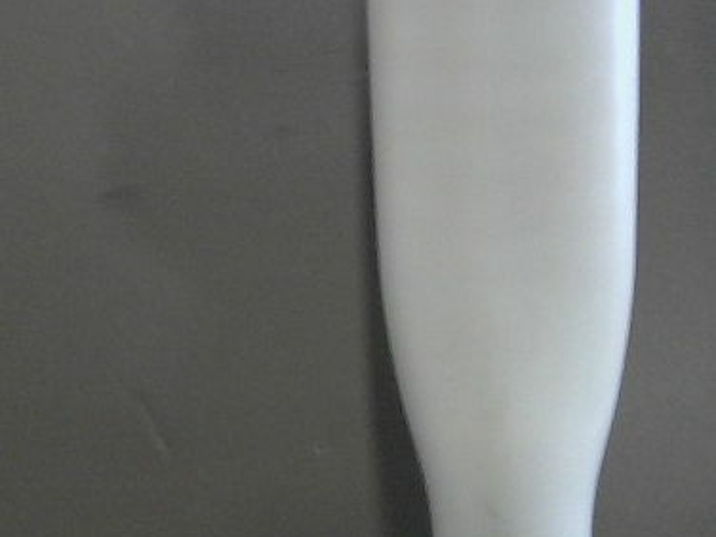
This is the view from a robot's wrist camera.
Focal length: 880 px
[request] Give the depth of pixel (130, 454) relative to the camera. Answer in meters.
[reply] approx. 0.264 meters
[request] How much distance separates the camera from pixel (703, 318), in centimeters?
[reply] approx. 24.2 centimeters
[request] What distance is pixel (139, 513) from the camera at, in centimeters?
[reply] approx. 26.7 centimeters
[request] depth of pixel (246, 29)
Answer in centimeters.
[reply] approx. 23.5 centimeters
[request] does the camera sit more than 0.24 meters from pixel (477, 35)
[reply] no
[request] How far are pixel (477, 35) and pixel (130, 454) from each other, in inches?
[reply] approx. 7.3 inches
